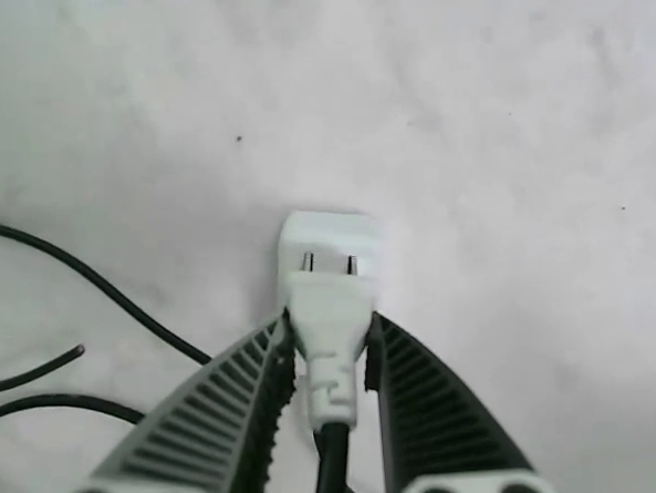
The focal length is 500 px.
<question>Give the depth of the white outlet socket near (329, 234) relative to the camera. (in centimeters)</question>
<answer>The depth is 14.3 centimeters.</answer>
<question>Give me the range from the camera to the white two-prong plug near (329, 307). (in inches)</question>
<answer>Depth: 4.9 inches.</answer>
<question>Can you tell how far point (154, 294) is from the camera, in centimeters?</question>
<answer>The camera is 16.2 centimeters from point (154, 294).</answer>
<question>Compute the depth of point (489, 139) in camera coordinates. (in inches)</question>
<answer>Roughly 5.3 inches.</answer>
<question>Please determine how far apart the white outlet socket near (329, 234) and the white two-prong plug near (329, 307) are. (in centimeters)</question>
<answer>About 2.6 centimeters apart.</answer>
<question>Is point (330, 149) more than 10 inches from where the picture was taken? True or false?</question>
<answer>false</answer>
